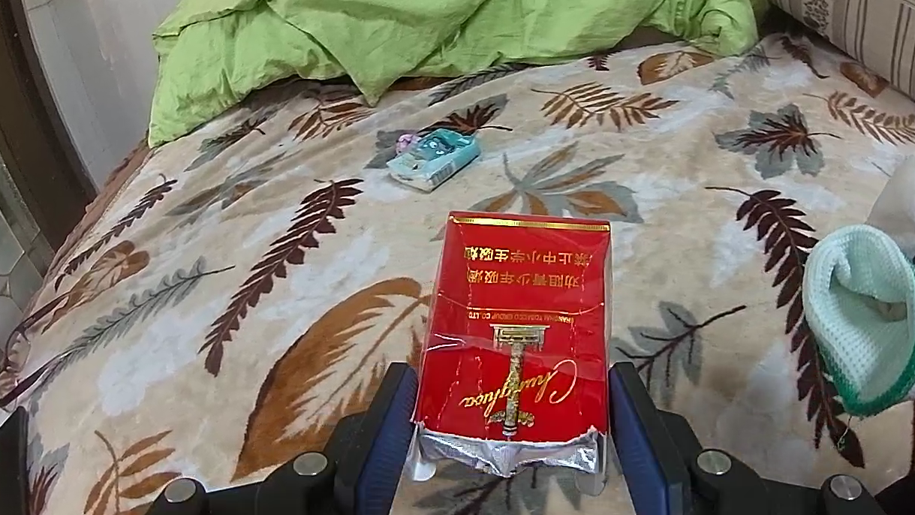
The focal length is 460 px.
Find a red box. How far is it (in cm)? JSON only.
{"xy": [520, 287], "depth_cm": 13.0}
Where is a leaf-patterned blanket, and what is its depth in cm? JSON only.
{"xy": [241, 300], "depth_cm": 30.9}
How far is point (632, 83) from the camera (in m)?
0.552
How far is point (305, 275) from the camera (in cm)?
32.6
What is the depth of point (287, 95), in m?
0.642
